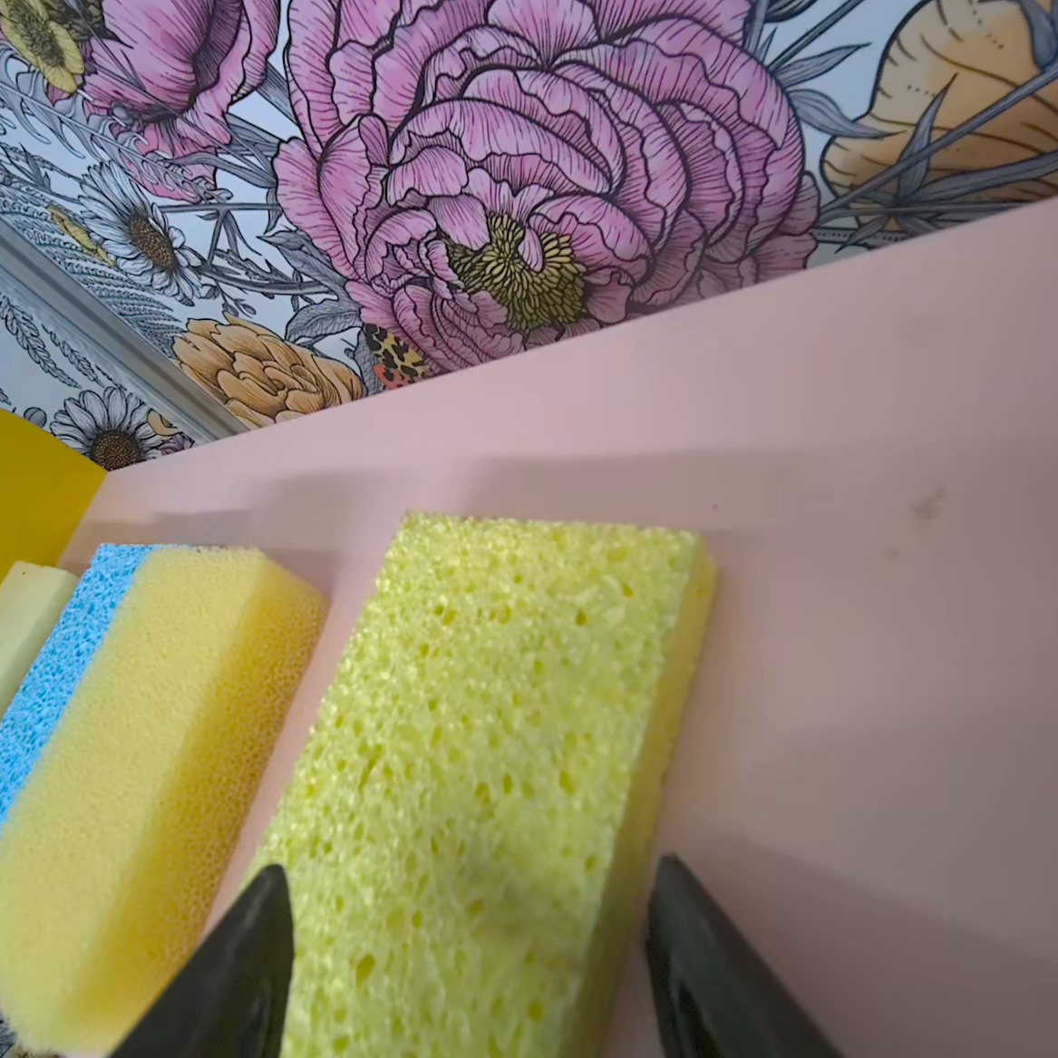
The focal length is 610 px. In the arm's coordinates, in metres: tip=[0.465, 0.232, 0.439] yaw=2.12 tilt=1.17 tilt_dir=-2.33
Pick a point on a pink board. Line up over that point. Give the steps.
Pink board: at (981, 535)
Spot straight below the gripper: (483, 901)
Gap right in the picture ≈ 0.087 m
Gap up in the picture ≈ 0.044 m
Picture right, in the arm's axes = (cos(yaw), sin(yaw)) = (cos(2.12), sin(2.12)) = (-0.522, 0.853)
Picture up, in the arm's axes = (-sin(yaw), cos(yaw)) = (-0.853, -0.522)
Move = gap right · picture right + gap up · picture up = 0.087 · (-0.522, 0.853) + 0.044 · (-0.853, -0.522) = (-0.083, 0.051) m
New position = tip + move = (0.465, 0.232) + (-0.083, 0.051) = (0.382, 0.283) m
Length of the move = √((-0.083)² + 0.051²) = 0.097 m
Lined up already (within 0.02 m)? 0.097 ≥ 0.02, so no
